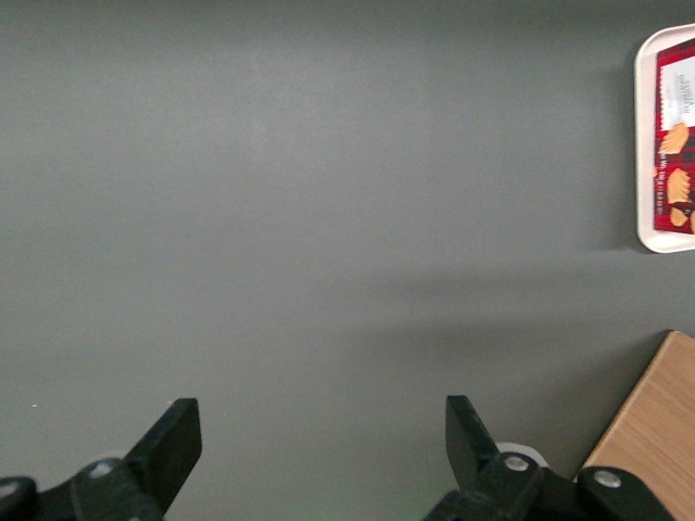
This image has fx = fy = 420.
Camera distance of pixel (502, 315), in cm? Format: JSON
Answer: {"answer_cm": 57.0}
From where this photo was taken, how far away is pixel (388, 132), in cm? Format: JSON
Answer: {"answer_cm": 52.4}
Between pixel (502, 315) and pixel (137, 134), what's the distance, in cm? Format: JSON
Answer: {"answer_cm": 53.3}
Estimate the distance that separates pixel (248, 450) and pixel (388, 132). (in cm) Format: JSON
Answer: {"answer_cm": 49.5}
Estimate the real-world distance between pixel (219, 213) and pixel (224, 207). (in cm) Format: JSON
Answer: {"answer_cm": 0.9}
